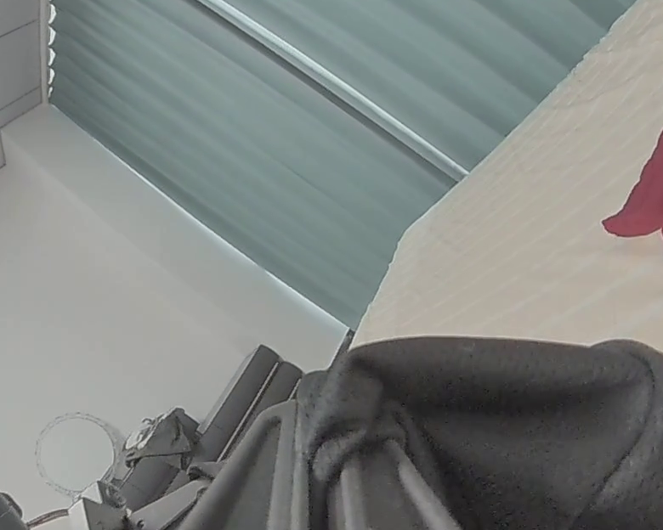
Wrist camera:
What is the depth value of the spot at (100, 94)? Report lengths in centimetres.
253.3
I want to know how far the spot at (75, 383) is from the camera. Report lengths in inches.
99.2
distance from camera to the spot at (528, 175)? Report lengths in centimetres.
105.6
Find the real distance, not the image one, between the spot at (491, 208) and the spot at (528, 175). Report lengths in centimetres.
14.1
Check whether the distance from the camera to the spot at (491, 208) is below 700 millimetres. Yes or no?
no
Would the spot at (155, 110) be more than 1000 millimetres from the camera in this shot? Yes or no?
yes
